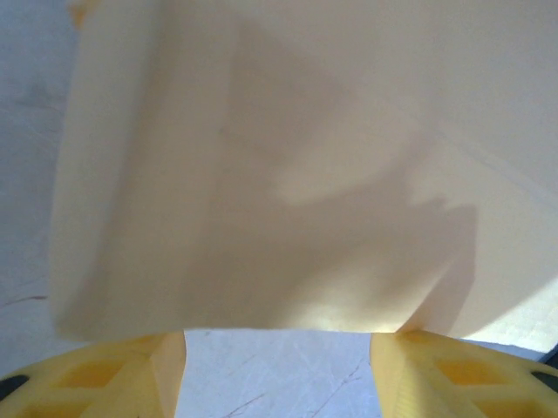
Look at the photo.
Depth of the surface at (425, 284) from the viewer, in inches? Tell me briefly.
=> The surface at (425, 284) sits 4.4 inches from the camera.
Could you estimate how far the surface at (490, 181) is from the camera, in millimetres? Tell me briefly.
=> From where the picture was taken, the surface at (490, 181) is about 116 millimetres away.
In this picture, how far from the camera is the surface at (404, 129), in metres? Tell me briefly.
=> The surface at (404, 129) appears at a camera distance of 0.098 metres.
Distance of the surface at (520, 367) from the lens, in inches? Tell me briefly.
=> Seen from the camera, the surface at (520, 367) lies at a depth of 2.6 inches.
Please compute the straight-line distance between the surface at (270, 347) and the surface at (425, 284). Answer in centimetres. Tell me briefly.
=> The surface at (270, 347) and the surface at (425, 284) are 5.9 centimetres apart.
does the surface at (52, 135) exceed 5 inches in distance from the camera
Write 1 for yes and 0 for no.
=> 0
